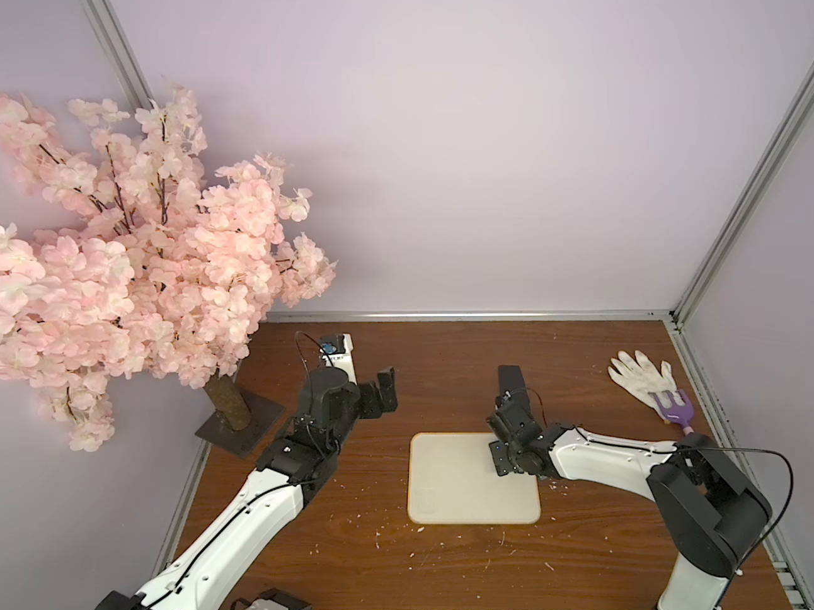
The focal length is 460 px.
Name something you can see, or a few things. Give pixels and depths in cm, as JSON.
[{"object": "dark metal tree base plate", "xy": [215, 431], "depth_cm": 102.4}, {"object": "pink cherry blossom tree", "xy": [207, 252], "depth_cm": 65.2}, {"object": "white work glove", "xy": [634, 376], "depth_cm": 110.3}]
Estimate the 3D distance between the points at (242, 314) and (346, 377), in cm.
17.1
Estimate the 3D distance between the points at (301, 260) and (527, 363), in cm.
59.3
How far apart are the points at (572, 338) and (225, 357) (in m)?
0.829
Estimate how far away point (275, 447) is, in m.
0.584
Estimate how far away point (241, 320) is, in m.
0.677
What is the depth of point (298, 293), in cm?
78.0
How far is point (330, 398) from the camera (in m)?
0.589
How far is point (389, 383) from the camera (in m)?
0.724
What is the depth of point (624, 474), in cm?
55.8
